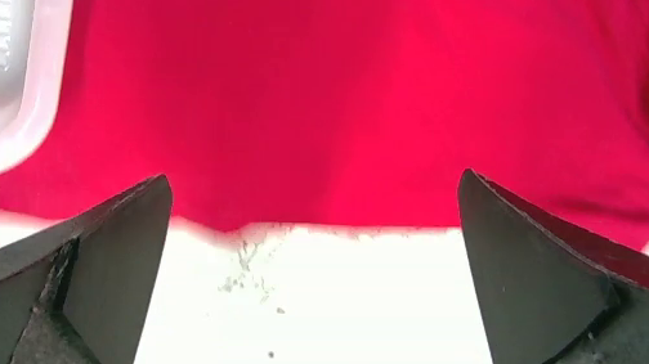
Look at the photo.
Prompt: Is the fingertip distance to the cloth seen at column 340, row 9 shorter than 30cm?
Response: yes

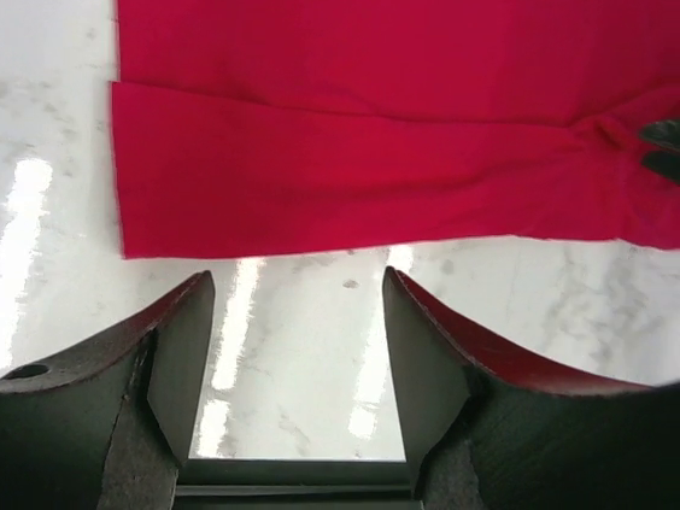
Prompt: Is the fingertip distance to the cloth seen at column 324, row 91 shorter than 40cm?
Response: yes

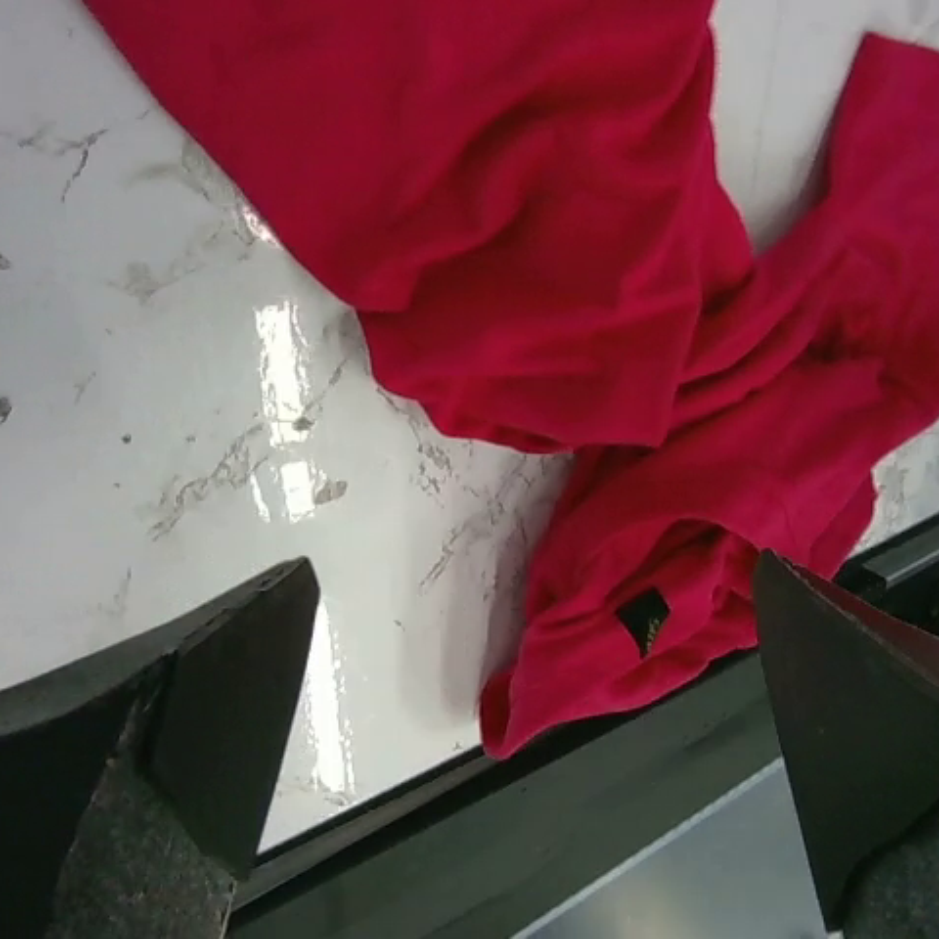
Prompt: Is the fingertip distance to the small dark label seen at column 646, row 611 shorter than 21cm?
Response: yes

